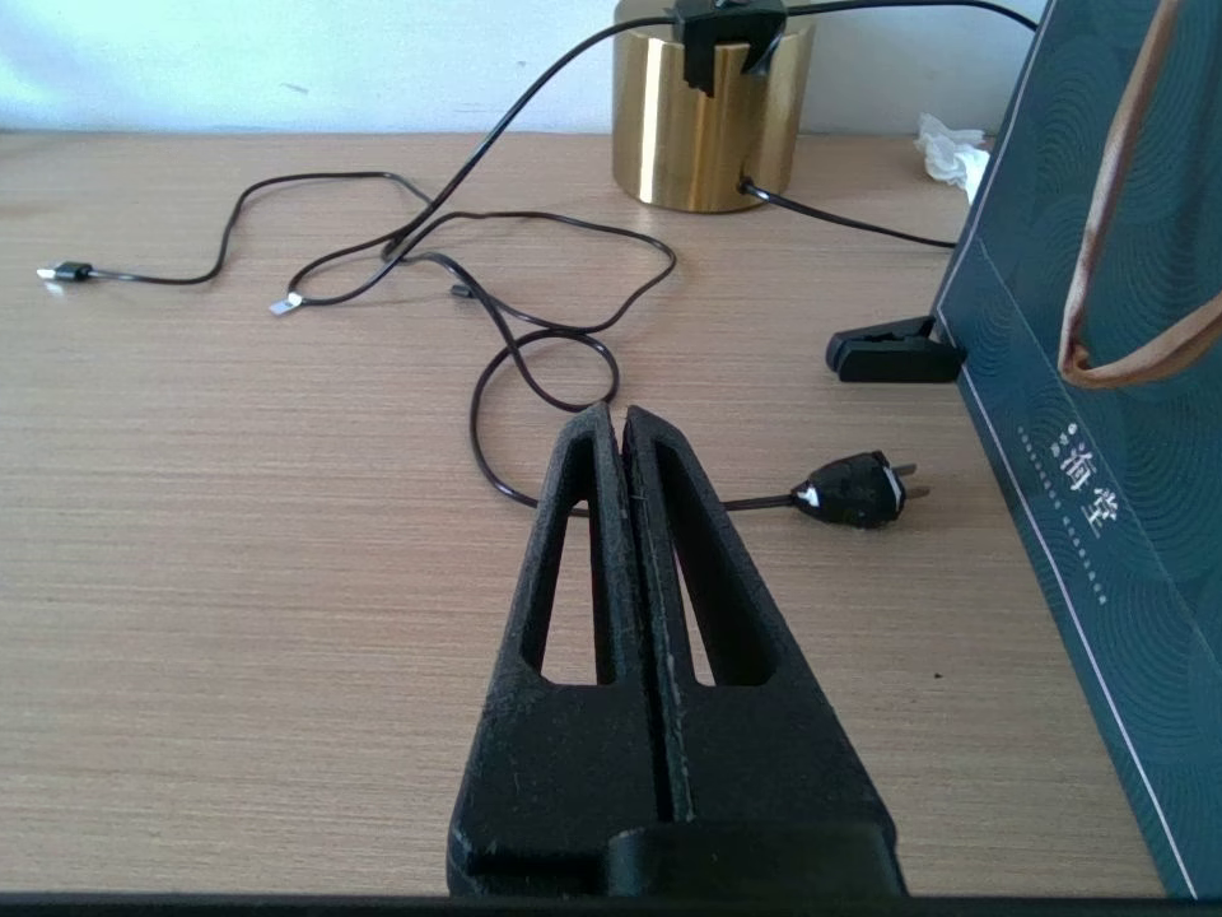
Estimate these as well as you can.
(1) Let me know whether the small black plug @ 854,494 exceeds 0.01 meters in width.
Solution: yes
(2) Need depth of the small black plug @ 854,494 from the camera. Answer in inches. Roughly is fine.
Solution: 13 inches
